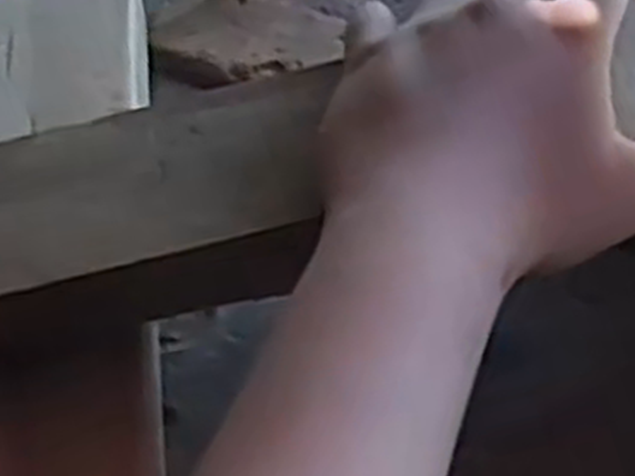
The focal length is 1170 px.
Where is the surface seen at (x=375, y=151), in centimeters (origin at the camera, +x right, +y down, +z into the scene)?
(1.7, -2.6, 35.0)

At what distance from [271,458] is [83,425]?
0.426 feet

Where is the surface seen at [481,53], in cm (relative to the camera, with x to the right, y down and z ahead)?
(5.0, -5.6, 36.1)

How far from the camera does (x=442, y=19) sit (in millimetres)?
377

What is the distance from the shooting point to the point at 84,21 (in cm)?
50.6

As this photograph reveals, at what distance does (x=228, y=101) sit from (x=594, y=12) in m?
0.127

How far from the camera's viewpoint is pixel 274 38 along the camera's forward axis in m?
0.551

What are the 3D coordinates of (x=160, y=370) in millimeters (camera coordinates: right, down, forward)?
(-59, 49, 433)

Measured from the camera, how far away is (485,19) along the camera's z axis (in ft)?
1.216

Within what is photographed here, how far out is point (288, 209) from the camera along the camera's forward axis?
14.49 inches

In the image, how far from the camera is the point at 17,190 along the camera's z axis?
0.397 m

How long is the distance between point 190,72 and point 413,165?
22.9 centimetres

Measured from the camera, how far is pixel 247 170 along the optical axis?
38.6 cm

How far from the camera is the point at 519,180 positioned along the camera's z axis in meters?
0.336

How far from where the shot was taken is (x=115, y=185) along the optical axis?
391 millimetres
